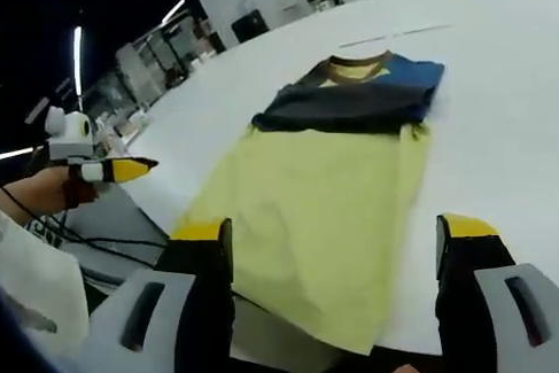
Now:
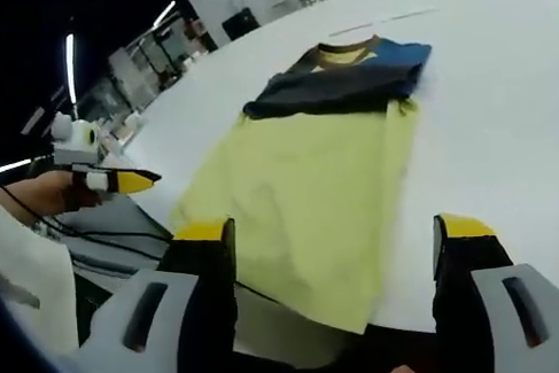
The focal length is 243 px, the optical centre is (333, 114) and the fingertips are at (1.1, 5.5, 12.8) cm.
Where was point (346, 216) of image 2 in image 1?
[355, 239]
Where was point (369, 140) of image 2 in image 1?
[380, 162]
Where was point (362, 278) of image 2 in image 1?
[369, 299]
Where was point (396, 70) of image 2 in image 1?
[410, 92]
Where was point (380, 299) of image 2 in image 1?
[387, 321]
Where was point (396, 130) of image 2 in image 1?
[409, 154]
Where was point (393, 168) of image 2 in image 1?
[405, 192]
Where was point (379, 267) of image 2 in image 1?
[388, 289]
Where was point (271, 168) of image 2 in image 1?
[280, 184]
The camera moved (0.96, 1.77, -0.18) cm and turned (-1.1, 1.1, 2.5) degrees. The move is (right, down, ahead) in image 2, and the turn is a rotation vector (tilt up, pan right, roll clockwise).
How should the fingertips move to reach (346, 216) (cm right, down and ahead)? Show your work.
Same point in image 1: (355, 239)
Lens distortion: too large to triangulate
Estimated depth ≈ 19.6 cm
Right of the camera ≈ 1.1 cm
Down from the camera ≈ 8.8 cm
From the fingertips = (right, down, depth) - fingertips = (1.1, 8.8, 19.6) - (1.1, 5.5, 12.8) = (0.0, 3.3, 6.8) cm
Would the fingertips close on that exact spot? no
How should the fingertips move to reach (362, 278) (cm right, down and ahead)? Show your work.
Same point in image 1: (369, 299)
Lens distortion: too large to triangulate
Estimated depth ≈ 14.4 cm
Right of the camera ≈ 2.1 cm
Down from the camera ≈ 11.7 cm
From the fingertips = (right, down, depth) - fingertips = (2.1, 11.7, 14.4) - (1.1, 5.5, 12.8) = (1.0, 6.2, 1.6) cm
Would the fingertips close on that exact spot? no
